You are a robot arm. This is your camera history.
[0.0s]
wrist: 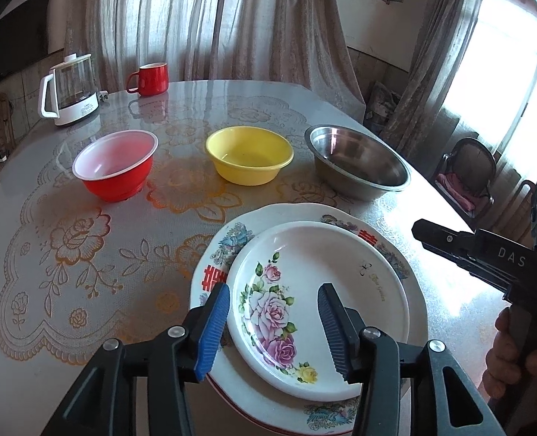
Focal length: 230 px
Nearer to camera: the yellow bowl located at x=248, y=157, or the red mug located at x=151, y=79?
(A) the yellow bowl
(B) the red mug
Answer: A
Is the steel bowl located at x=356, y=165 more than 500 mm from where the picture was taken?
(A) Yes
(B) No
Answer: B
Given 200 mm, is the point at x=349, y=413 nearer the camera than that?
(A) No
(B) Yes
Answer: B
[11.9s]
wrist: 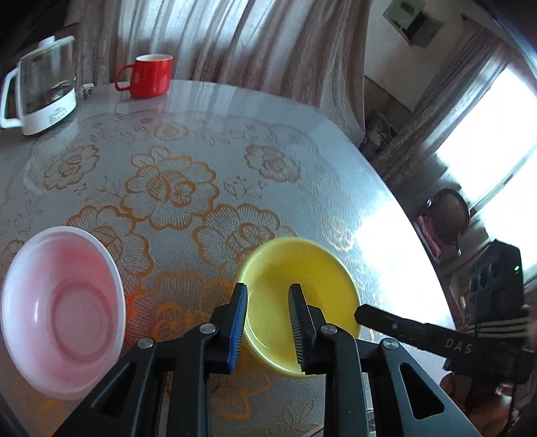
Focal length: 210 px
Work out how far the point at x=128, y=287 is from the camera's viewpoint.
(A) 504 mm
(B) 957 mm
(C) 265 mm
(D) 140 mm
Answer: D
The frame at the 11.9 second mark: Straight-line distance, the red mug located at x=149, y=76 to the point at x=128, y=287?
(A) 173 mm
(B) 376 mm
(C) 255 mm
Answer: B
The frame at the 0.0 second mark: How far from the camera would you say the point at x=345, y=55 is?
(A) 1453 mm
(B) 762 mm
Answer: A
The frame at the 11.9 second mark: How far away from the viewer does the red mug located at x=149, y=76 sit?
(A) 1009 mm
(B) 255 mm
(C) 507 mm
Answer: B
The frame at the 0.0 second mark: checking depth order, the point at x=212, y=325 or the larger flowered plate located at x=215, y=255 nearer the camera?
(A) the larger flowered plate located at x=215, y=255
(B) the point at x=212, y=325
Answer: B
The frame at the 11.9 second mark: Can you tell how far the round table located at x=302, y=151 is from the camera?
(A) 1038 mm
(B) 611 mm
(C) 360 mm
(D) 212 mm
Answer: C
